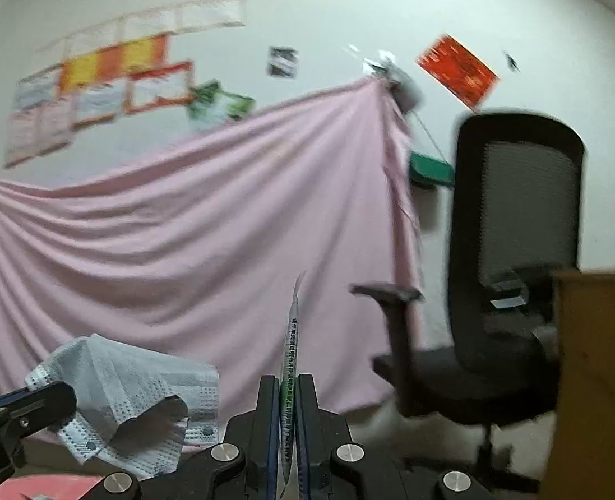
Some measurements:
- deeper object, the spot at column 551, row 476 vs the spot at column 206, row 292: The spot at column 206, row 292.
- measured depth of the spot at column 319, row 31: 1237 millimetres.
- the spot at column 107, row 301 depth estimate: 997 millimetres.
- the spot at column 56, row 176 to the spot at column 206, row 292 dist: 791 millimetres.
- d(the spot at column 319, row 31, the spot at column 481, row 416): 1430 millimetres.
